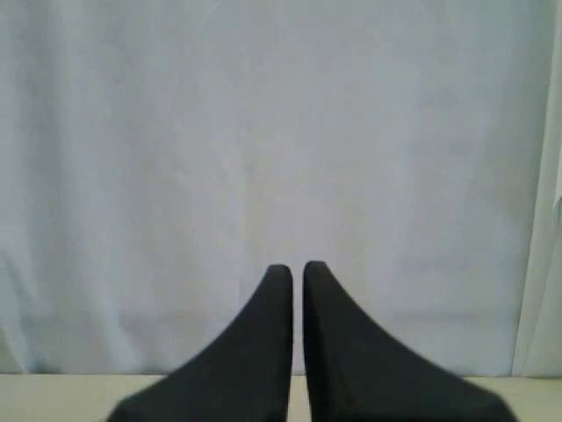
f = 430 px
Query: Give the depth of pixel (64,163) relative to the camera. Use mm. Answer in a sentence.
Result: From the lens, pixel (64,163) is about 736mm away.
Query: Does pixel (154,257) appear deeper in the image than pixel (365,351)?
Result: Yep
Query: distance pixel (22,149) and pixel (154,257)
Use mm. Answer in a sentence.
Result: The real-world distance between pixel (22,149) and pixel (154,257) is approximately 284mm.
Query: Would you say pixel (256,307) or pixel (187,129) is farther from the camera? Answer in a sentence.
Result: Of the two, pixel (256,307) and pixel (187,129), the farther is pixel (187,129).
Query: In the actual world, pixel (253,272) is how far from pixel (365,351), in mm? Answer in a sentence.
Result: The vector from pixel (253,272) to pixel (365,351) has a length of 688mm.
